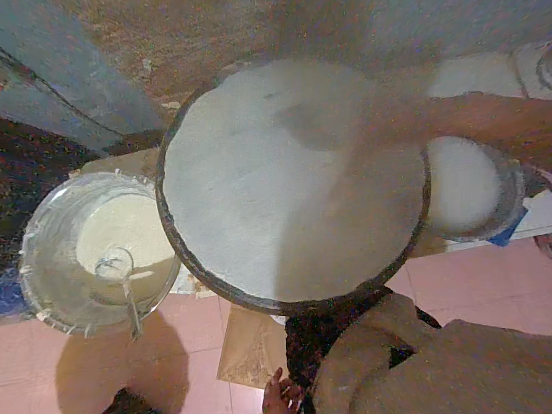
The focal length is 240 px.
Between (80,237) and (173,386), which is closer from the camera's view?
(80,237)

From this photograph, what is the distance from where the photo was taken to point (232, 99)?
495mm

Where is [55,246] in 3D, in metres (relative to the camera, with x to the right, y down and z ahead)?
(-0.624, 0.113, 0.692)

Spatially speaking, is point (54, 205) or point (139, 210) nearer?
point (54, 205)

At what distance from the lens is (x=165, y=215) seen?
48.3cm

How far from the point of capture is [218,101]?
1.633 ft

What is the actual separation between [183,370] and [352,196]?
1293 millimetres

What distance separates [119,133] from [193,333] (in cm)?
102.0

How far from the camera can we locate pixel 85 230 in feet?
2.451

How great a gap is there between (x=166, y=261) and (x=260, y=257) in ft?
1.301

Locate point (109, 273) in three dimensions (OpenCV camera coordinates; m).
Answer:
(-0.494, 0.199, 0.728)

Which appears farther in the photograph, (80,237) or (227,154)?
(80,237)

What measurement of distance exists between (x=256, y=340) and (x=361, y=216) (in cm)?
103.3

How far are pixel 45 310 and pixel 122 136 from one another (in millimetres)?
506

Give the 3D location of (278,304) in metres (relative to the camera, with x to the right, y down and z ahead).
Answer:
(0.004, 0.181, 0.452)

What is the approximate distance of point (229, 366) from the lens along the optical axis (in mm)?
1204

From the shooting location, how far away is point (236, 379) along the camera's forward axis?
1190mm

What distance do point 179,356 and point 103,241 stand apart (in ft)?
2.620

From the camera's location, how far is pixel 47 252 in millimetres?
679

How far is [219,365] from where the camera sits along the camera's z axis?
1.205 metres

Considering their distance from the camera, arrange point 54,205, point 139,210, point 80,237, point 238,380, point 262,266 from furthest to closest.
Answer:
1. point 238,380
2. point 139,210
3. point 80,237
4. point 54,205
5. point 262,266

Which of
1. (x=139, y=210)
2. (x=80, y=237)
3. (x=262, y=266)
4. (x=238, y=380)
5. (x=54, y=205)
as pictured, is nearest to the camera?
(x=262, y=266)

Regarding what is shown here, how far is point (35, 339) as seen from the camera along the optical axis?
1.334m
